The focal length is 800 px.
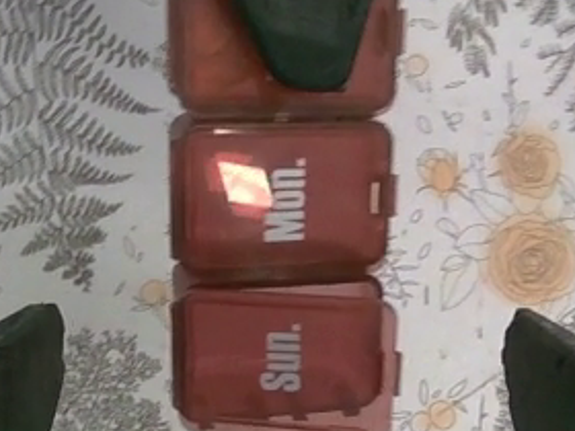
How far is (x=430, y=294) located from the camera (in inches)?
13.65

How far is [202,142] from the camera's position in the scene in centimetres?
13.6

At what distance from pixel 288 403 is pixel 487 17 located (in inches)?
10.00

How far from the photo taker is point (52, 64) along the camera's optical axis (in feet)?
1.134

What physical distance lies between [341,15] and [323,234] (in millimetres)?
38

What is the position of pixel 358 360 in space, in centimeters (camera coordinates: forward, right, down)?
(14.1, 1.3, 2.6)

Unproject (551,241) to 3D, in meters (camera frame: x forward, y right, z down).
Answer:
(0.348, 0.115, 0.011)

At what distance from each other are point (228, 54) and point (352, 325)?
0.051 metres

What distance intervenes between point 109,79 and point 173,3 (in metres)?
0.221

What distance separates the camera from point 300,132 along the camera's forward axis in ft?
0.453

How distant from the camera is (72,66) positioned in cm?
34.6

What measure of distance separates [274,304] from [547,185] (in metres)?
0.240

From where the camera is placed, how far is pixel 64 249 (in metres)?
0.345

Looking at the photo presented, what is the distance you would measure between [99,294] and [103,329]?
0.050ft

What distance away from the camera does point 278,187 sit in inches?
5.44

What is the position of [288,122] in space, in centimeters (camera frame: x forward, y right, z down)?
(14.0, 0.0, -1.6)

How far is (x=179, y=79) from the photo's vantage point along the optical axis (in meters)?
0.135

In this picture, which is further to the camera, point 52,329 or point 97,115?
point 97,115

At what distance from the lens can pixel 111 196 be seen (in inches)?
13.60

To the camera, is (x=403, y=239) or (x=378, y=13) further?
(x=403, y=239)

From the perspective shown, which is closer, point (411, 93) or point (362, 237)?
point (362, 237)
